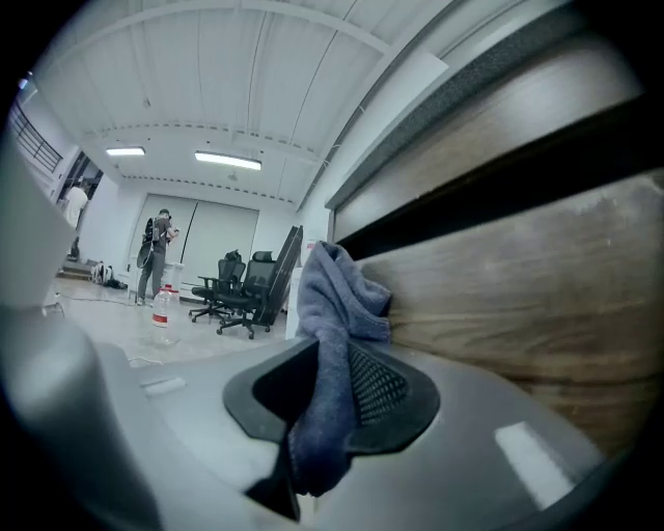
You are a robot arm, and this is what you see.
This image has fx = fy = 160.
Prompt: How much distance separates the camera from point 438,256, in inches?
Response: approximately 2.6 in

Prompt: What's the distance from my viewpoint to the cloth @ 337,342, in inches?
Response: approximately 3.9 in

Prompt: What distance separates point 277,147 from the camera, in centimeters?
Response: approximately 193.6 cm

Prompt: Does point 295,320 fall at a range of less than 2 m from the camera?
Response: yes

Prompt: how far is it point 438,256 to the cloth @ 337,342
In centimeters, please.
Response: approximately 8.1 cm

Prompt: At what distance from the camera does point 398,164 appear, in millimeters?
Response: approximately 97 mm

